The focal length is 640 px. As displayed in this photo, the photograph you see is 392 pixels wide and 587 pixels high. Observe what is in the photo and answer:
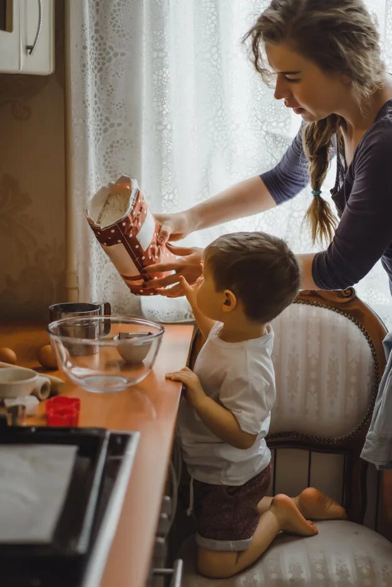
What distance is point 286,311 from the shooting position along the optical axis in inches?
64.1

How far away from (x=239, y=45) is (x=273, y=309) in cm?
79

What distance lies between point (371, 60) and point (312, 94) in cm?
13

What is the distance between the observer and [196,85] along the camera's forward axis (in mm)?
1671

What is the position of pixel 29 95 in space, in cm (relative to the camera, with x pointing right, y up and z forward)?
(-45, 53, 172)

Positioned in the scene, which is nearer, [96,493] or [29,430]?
[96,493]

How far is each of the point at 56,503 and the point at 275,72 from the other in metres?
1.11

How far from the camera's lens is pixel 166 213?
5.58 ft

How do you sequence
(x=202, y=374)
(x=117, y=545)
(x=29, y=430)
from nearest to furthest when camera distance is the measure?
(x=117, y=545), (x=29, y=430), (x=202, y=374)

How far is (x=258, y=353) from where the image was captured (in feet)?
4.08

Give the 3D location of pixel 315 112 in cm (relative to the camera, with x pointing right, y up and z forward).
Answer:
(25, 38, 134)

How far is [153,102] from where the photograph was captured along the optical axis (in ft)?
5.44

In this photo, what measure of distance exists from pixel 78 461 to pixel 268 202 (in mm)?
1036

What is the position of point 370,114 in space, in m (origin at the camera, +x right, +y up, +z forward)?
(0.37, 0.38, 1.35)

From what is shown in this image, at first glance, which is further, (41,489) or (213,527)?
(213,527)

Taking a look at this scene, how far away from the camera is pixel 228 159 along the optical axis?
5.57ft

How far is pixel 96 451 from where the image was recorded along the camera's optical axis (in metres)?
0.77

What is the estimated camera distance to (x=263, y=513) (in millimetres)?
1408

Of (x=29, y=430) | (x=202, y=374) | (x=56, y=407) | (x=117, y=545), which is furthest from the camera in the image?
(x=202, y=374)

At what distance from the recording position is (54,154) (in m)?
1.75

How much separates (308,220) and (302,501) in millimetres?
696

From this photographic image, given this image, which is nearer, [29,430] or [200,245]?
[29,430]

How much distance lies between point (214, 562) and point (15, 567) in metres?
0.80
